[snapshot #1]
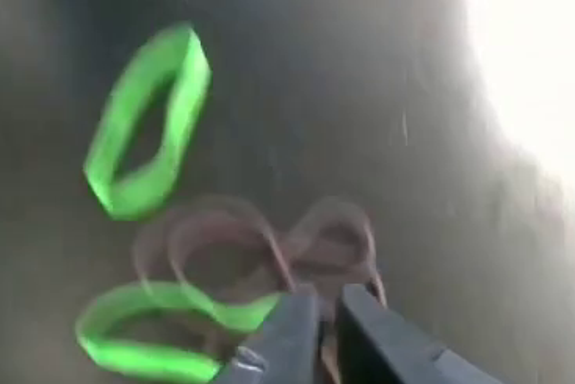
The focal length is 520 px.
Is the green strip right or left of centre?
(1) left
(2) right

1

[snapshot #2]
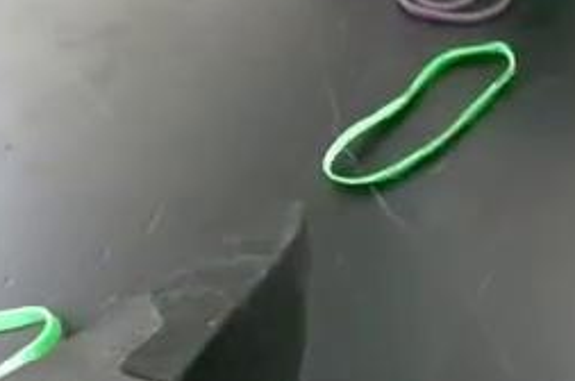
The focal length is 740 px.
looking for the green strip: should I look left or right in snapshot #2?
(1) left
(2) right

2

